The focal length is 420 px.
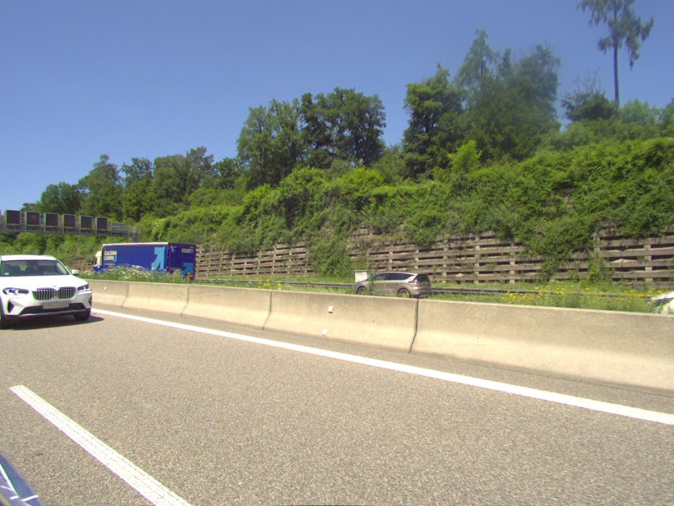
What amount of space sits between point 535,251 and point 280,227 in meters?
25.0

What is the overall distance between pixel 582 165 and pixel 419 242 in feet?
38.3

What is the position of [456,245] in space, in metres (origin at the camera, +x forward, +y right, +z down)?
(30.76, 8.70, -0.52)

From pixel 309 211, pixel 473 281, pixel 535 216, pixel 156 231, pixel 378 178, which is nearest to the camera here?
pixel 535 216

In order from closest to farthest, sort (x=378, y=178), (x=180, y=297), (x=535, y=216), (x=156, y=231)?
(x=180, y=297), (x=535, y=216), (x=378, y=178), (x=156, y=231)

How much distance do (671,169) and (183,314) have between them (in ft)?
85.9

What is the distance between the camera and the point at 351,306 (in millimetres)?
7444

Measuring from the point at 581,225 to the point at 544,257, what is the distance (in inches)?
108

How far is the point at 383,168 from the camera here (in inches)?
2480

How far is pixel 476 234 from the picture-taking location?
29975mm

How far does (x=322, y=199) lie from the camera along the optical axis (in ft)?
134

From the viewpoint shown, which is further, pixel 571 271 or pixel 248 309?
pixel 571 271

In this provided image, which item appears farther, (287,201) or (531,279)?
(287,201)

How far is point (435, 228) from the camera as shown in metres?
32.2

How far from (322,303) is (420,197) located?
27.6 meters

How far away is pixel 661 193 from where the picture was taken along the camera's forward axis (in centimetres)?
2324

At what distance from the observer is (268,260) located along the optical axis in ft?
144

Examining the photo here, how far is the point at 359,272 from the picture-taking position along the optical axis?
114 ft

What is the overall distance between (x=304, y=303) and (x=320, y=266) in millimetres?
30619

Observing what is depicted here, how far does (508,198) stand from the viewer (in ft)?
96.1

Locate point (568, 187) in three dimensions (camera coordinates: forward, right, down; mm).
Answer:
(27002, 14751, -4075)

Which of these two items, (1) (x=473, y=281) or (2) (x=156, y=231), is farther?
(2) (x=156, y=231)

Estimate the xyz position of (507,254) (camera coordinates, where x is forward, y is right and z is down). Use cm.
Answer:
(2847, 1144, 13)
